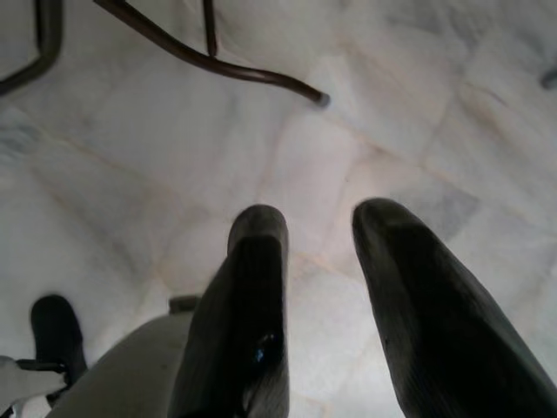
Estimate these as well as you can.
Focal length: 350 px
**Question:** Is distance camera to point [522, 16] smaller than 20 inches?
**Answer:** no

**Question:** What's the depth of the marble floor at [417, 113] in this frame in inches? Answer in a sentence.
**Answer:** The marble floor at [417, 113] is at a depth of 27.8 inches.

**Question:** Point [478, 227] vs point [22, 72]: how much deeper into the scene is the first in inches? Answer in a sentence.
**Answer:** The camera's distance to point [478, 227] is greater than its distance to point [22, 72] by 7.1 inches.

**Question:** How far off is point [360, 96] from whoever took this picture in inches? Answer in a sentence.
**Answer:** Judging by eye, point [360, 96] is 27.5 inches from the camera.

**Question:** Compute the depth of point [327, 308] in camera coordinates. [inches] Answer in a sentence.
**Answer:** The range from the camera to point [327, 308] is 26.1 inches.

